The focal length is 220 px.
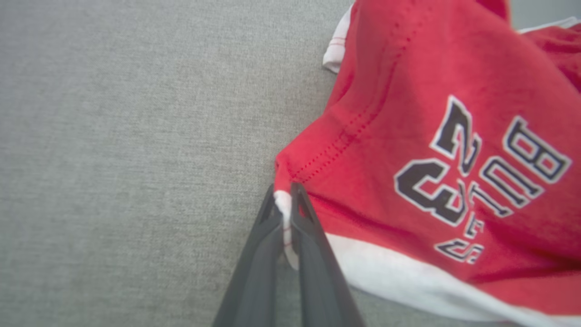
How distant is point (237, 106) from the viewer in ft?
0.39

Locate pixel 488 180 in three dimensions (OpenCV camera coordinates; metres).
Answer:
(0.078, 0.004, 0.086)

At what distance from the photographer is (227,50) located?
0.445 ft

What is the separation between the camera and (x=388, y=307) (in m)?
0.09

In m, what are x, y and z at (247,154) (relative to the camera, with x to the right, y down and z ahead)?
(-0.021, -0.008, 0.109)

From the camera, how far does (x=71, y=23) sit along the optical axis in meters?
0.13

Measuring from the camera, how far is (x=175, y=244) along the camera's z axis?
8.9 centimetres

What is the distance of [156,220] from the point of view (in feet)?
0.30

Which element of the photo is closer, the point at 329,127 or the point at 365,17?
the point at 365,17

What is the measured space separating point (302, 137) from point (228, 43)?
0.284ft

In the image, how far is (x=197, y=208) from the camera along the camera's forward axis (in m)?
0.10

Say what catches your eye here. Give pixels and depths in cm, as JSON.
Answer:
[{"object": "garment", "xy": [431, 136], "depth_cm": 6.9}]

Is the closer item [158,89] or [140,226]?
[140,226]

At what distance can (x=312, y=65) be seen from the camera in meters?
0.14

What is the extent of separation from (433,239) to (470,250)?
0.02 m

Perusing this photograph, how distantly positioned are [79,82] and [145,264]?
0.10 meters

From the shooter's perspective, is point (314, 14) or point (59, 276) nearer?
point (59, 276)

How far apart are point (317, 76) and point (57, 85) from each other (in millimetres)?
141
